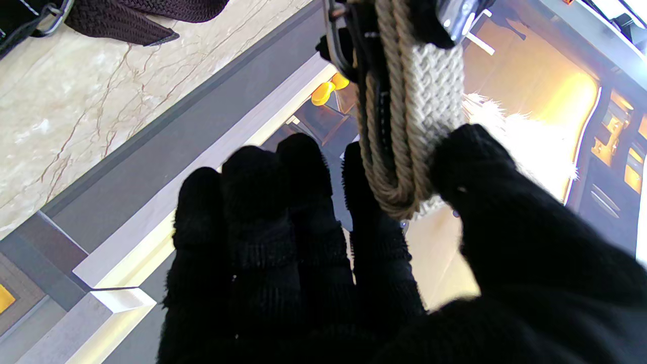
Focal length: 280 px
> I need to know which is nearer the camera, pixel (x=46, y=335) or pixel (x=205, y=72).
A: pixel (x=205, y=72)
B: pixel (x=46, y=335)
B
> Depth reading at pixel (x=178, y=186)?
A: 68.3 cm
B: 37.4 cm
B
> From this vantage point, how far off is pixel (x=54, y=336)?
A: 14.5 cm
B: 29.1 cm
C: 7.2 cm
B
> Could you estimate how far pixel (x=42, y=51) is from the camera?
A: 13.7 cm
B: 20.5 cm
B
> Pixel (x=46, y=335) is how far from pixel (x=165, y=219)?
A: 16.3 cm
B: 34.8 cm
A
